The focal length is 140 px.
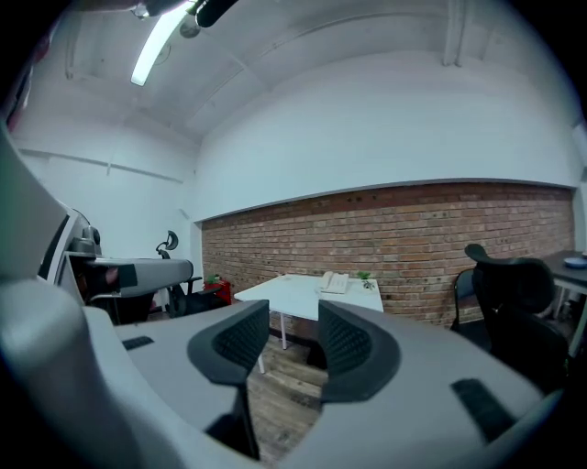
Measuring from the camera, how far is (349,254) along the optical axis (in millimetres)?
1010

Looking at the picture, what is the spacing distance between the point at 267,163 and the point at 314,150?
48.4 centimetres

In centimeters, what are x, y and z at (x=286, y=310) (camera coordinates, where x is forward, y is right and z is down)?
(58.7, -3.1, 35.7)

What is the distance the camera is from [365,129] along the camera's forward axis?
0.840 metres

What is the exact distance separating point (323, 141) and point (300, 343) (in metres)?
1.865

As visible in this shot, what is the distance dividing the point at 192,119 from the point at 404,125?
9.821 feet

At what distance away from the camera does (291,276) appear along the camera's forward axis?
1.180m

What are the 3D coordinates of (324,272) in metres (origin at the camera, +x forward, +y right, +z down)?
(1.096, 0.253, 0.329)

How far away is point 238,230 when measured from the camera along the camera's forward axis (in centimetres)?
163.0

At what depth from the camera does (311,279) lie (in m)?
1.047

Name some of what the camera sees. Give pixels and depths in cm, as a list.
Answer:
- table [293, 294]: 76.5 cm

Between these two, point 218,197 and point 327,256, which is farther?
point 218,197

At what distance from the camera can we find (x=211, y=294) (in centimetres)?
107.4

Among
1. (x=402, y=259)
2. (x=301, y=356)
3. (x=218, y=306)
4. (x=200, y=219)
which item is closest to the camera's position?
(x=402, y=259)

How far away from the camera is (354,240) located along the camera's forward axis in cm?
100.0

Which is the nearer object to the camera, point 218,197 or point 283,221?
point 283,221

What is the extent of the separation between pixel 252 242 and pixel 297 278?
2.254 ft

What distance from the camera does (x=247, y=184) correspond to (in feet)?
4.545
